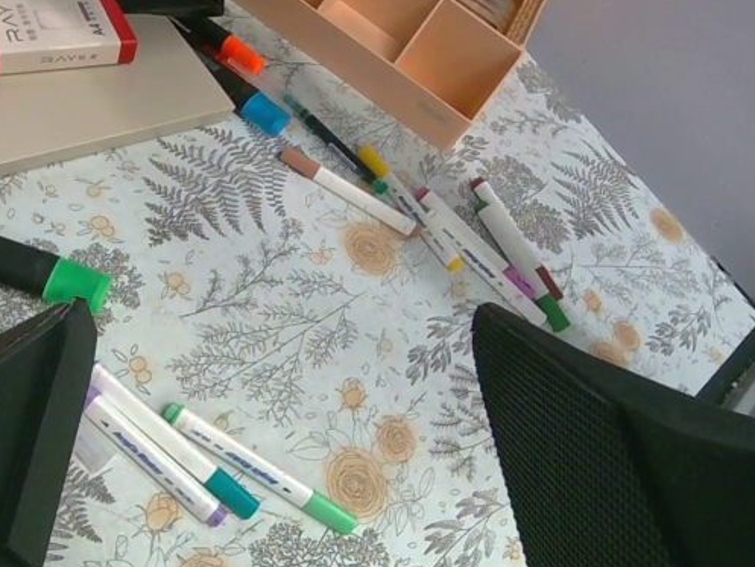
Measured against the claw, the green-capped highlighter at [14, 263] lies left.
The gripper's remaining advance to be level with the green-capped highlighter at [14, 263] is 13.6 cm.
